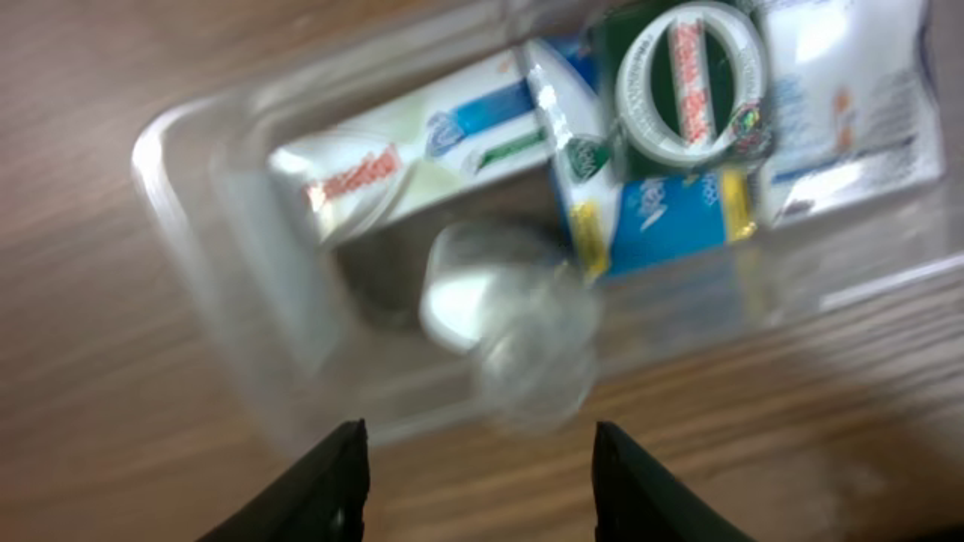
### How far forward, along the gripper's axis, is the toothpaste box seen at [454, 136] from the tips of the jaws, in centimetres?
15.0 cm

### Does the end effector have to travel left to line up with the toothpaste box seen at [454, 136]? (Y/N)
Y

